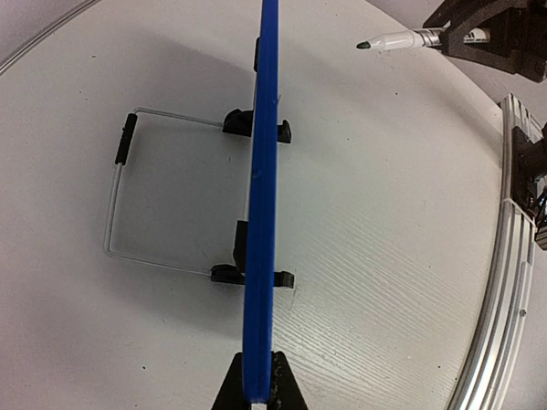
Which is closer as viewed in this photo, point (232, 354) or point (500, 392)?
point (232, 354)

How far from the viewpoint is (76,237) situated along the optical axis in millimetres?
248

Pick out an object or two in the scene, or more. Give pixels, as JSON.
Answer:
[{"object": "wire stand", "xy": [127, 140]}]

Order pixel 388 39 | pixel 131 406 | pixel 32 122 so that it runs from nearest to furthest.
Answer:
pixel 388 39
pixel 131 406
pixel 32 122

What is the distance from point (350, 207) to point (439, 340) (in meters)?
0.19

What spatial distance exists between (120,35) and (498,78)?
2.329 feet

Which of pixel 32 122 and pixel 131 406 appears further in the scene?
pixel 32 122

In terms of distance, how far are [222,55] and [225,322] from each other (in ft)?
1.05

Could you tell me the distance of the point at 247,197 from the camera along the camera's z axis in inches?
11.98

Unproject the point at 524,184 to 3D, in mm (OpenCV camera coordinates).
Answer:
(452, -36, 433)

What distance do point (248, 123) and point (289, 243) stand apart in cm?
13.1

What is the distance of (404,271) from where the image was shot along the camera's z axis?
12.76 inches

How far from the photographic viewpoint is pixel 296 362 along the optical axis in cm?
26.2

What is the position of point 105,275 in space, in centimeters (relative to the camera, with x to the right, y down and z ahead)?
(-14.9, 6.3, 24.5)

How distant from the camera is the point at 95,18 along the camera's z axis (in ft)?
1.13

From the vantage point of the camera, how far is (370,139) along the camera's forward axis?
0.38 m

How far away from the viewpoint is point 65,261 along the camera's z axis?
237 mm

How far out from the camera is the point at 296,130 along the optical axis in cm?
35.3
